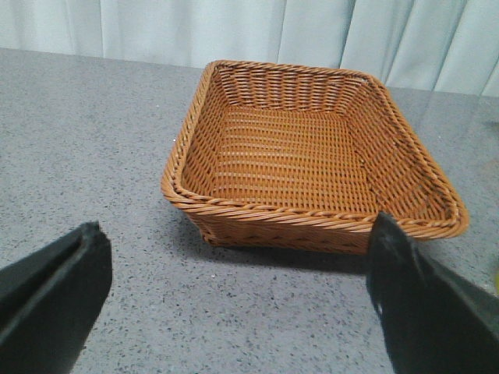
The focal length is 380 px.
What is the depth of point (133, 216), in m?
0.354
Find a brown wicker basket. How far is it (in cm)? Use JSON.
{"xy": [312, 226], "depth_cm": 27.5}
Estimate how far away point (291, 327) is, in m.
0.274
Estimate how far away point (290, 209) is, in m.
0.278
